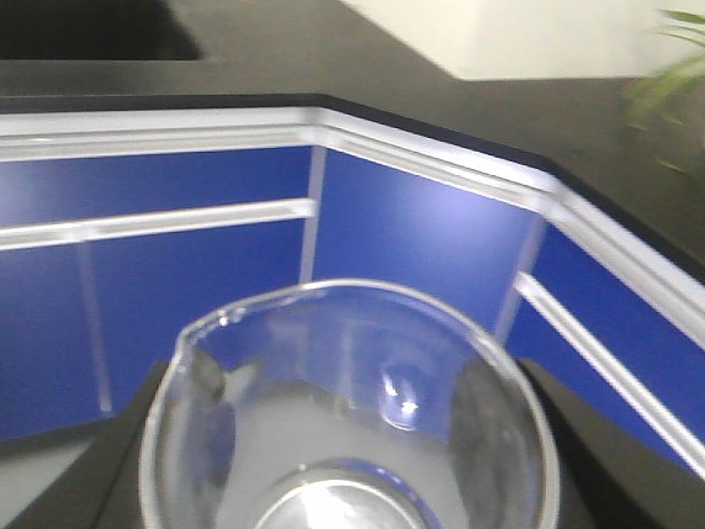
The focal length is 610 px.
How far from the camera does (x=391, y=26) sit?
1.326 m

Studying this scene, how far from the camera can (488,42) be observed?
111.7cm

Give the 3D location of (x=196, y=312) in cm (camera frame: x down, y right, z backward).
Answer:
(8.9, -28.8, -113.0)

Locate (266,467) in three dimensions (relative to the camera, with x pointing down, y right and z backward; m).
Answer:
(0.038, -0.016, -0.115)

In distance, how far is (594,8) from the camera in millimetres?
1168

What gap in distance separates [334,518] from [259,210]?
3.171ft

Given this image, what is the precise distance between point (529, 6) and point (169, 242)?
0.766m

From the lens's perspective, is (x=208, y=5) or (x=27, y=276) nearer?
(x=27, y=276)

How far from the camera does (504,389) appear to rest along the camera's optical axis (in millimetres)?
106

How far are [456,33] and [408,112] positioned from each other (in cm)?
26.0

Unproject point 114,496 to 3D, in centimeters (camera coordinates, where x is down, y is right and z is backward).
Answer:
(3.0, -3.1, -8.1)

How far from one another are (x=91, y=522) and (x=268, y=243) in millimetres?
1043

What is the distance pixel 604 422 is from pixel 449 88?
3.531 ft

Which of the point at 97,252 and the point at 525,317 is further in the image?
the point at 525,317

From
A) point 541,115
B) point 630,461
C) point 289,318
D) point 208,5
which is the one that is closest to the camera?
point 630,461

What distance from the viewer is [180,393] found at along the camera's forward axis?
0.338 ft

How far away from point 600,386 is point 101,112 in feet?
2.708

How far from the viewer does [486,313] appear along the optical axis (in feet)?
3.640

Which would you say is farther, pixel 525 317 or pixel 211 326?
pixel 525 317

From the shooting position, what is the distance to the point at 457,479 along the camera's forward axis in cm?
11.3

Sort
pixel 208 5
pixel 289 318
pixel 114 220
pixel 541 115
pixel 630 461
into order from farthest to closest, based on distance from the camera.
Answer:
pixel 208 5 → pixel 541 115 → pixel 114 220 → pixel 289 318 → pixel 630 461

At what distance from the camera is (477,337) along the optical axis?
11.4 cm

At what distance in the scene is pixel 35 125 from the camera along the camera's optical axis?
83.0cm
